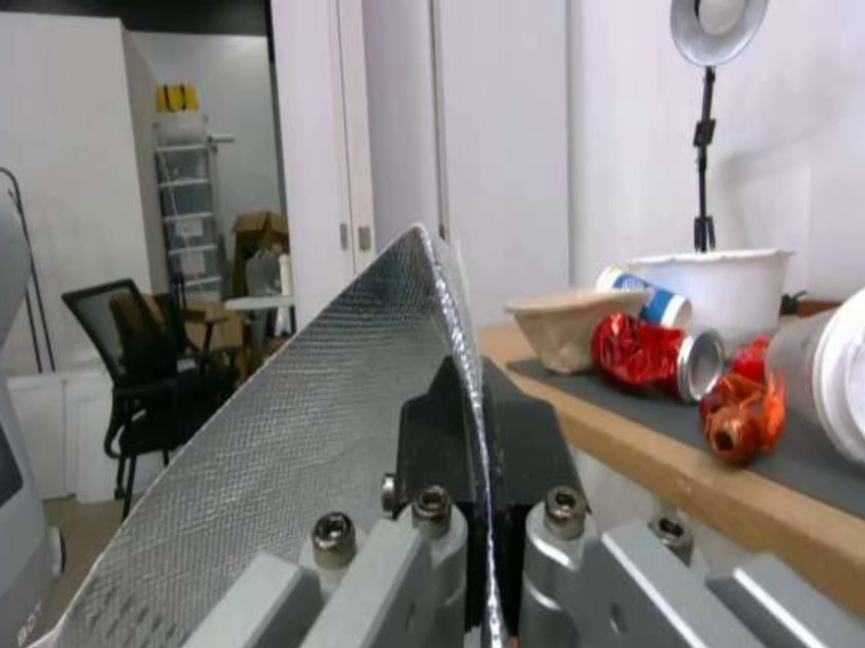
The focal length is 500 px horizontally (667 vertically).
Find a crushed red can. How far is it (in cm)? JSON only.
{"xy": [640, 354], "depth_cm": 49.3}
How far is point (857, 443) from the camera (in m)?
0.291
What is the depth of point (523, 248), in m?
1.483
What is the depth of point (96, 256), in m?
3.215
